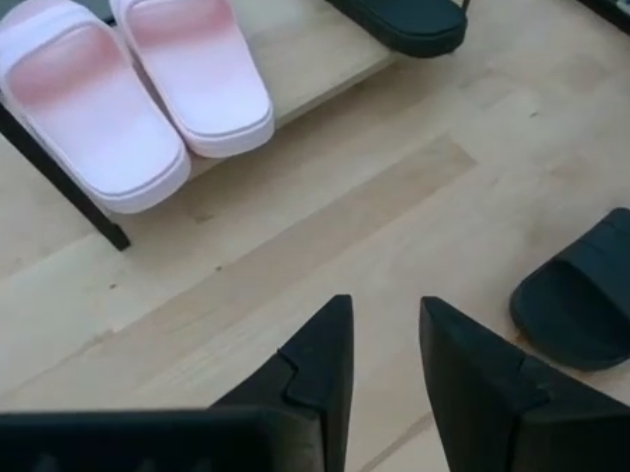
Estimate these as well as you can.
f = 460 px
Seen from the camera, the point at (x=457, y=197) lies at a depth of 414 millimeters.
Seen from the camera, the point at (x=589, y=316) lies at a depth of 330 millimeters.
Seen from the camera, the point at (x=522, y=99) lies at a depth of 470 millimeters.
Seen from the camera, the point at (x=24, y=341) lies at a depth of 360 millimeters.
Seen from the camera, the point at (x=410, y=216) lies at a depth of 406 millimeters.
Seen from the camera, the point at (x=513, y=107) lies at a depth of 465 millimeters.
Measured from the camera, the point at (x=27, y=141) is 271 millimeters away.
